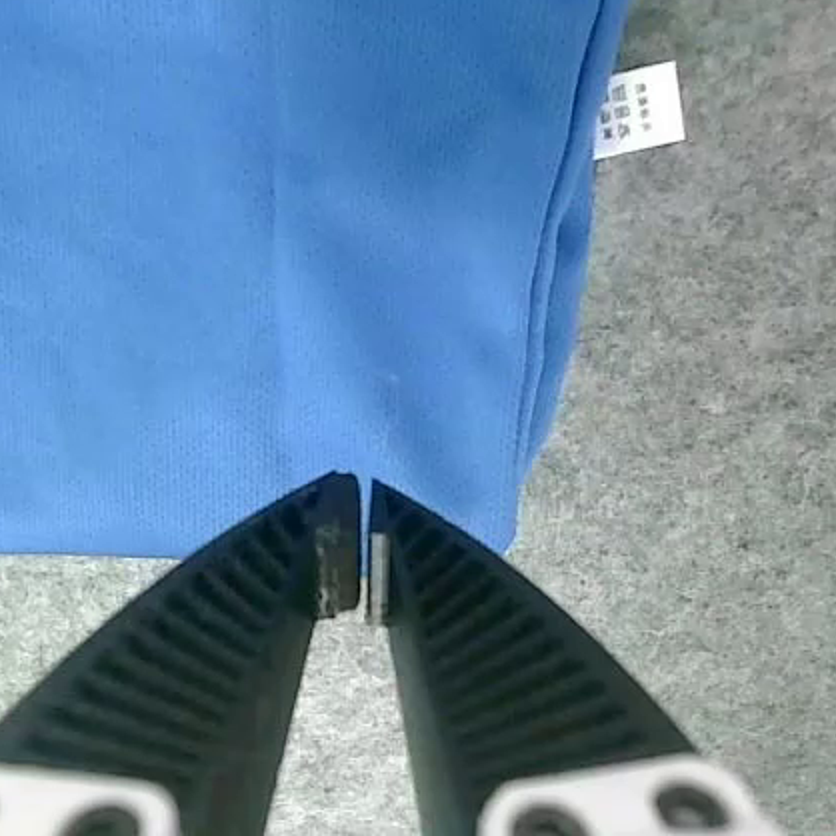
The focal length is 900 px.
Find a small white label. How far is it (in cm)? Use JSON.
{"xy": [637, 109], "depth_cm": 16.2}
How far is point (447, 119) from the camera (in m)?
0.152
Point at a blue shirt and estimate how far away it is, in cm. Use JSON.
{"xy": [205, 175], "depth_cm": 16.1}
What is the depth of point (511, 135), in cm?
15.1
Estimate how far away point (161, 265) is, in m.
0.167
